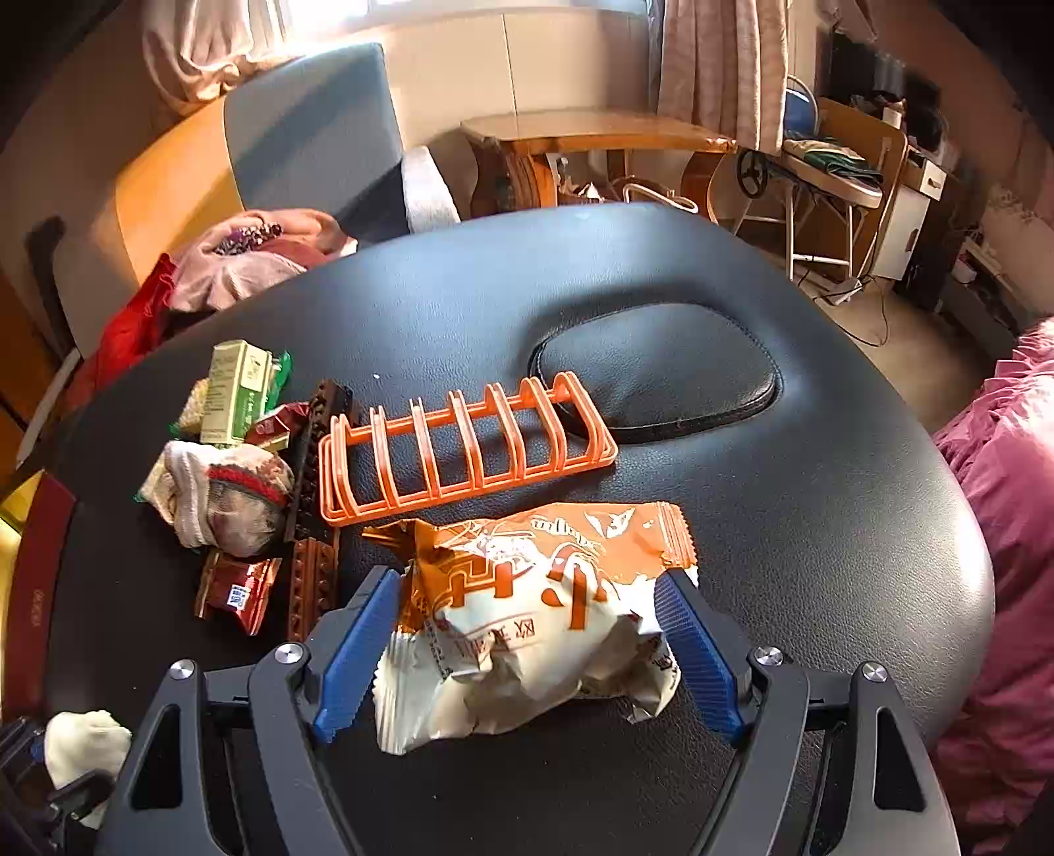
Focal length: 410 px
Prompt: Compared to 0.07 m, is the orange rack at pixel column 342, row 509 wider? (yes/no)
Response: no

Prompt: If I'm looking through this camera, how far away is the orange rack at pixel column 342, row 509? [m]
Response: 0.158 m

